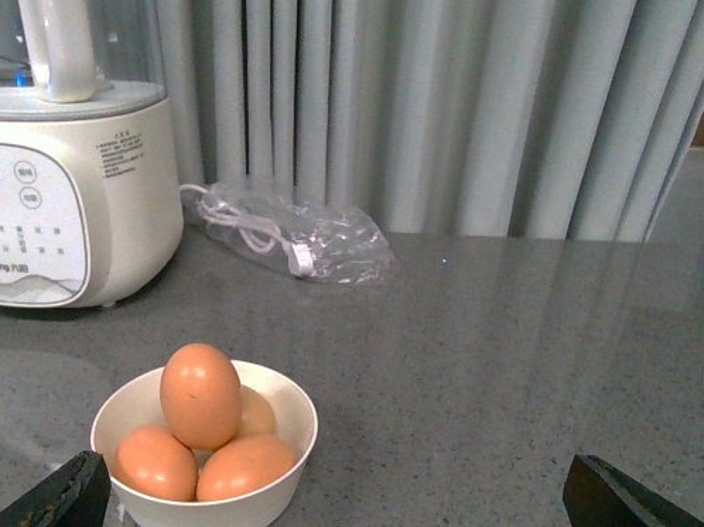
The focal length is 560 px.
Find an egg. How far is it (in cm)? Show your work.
Position in the image: (200, 379)
Opposite edges: (200, 344), (200, 448)
Size in pixels = 448 - 344 = 104 px
True size ≈ 5.4 cm
Distance from the camera = focal length × true size / size in pixels = 560 × 5.4 / 104 = 29.1 cm
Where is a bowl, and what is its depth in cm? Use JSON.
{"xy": [209, 523], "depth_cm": 26.8}
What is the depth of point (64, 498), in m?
0.084
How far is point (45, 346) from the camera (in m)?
0.459
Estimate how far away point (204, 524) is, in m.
0.269
